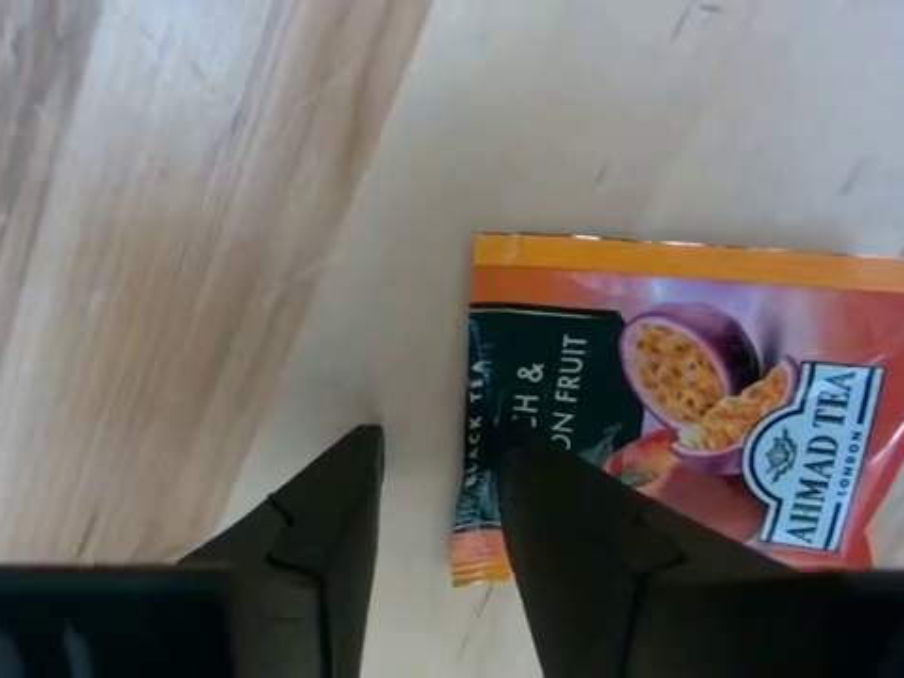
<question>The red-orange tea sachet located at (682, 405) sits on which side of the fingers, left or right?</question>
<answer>right</answer>
